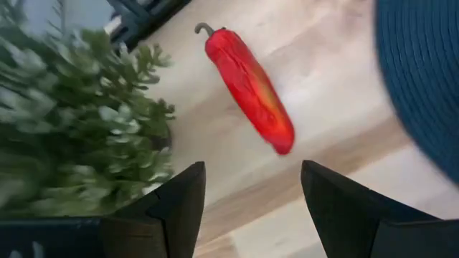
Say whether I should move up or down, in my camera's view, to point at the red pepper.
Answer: Up
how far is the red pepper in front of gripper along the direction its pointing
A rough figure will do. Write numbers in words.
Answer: Four inches
